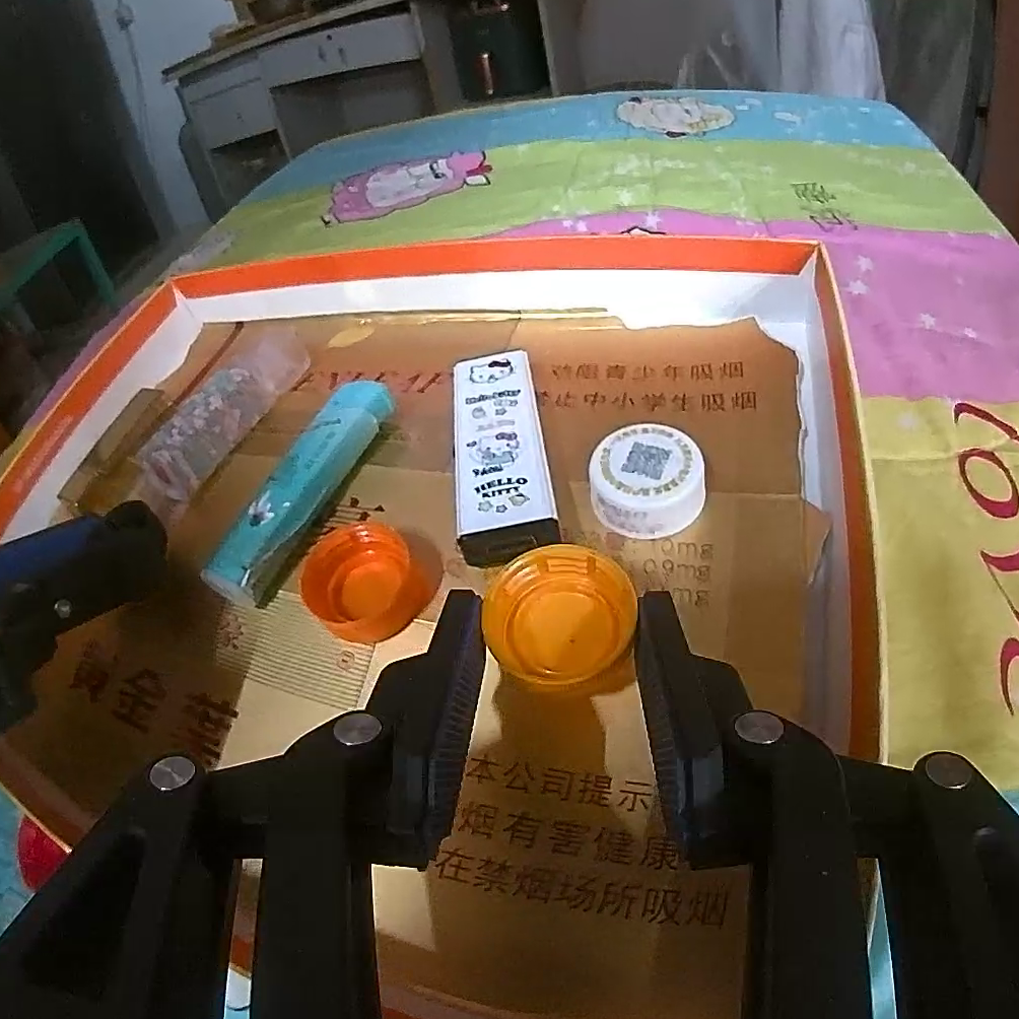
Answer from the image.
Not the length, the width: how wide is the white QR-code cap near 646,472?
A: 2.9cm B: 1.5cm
A
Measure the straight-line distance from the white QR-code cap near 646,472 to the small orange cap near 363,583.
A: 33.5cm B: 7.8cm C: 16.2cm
B
